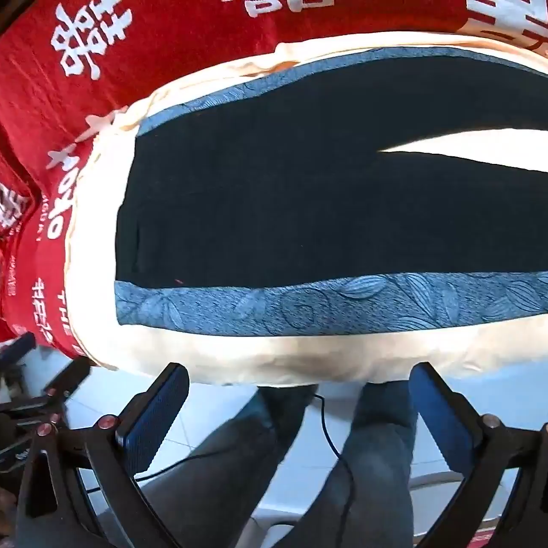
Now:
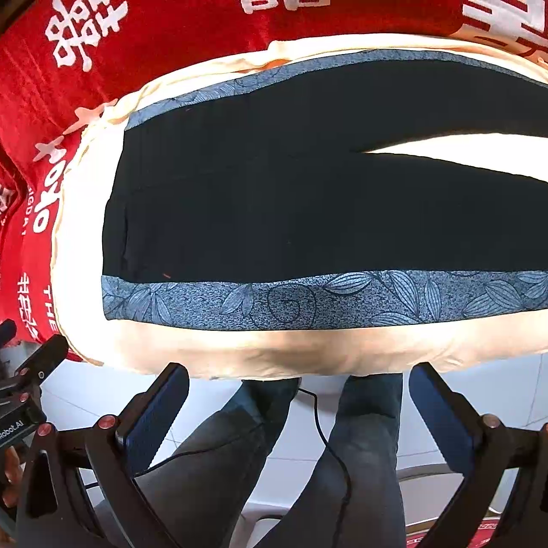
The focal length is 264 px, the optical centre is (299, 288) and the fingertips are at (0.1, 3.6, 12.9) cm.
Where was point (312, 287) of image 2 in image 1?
[326, 292]
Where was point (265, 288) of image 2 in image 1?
[277, 293]
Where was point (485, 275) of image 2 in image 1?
[504, 276]
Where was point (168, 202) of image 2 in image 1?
[180, 208]
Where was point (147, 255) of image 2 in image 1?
[159, 262]
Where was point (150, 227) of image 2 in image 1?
[162, 233]
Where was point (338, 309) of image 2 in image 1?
[353, 314]
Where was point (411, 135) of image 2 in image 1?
[424, 132]
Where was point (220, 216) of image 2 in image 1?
[231, 221]
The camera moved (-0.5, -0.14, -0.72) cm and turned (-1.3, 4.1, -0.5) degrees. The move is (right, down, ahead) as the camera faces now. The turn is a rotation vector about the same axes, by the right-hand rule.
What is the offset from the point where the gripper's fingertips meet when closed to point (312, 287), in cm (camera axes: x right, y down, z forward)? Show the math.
In image 1: (326, 292)
Lens distortion: small
Corrected for the turn = (326, 292) rotated by (1.3, -4.1, 0.5) degrees = (307, 286)
Shift in x = 307 - 312 = -5 px, too small to triangulate
Depth ≈ 25.6 cm
Right of the camera = (x - centre x) × depth / focal length = (312 - 299) × 25.6 / 264 = 1.3 cm
Down from the camera = (y - centre y) × depth / focal length = (287 - 288) × 25.6 / 264 = -0.1 cm
From the fingertips = (right, down, depth) - fingertips = (1.3, -0.1, 25.6) - (0.1, 3.6, 12.9) = (1.2, -3.7, 12.7) cm
Between the fingers? no
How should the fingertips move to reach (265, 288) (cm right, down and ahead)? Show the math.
In image 1: (277, 293)
Lens distortion: small
Corrected for the turn = (277, 293) rotated by (1.3, -4.1, 0.5) degrees = (258, 287)
Shift in x = 258 - 265 = -7 px, too small to triangulate
Depth ≈ 26.3 cm
Right of the camera = (x - centre x) × depth / focal length = (265 - 299) × 26.3 / 264 = -3.4 cm
Down from the camera = (y - centre y) × depth / focal length = (288 - 288) × 26.3 / 264 = 0.0 cm
From the fingertips = (right, down, depth) - fingertips = (-3.4, 0.0, 26.3) - (0.1, 3.6, 12.9) = (-3.5, -3.6, 13.4) cm
Between the fingers? no
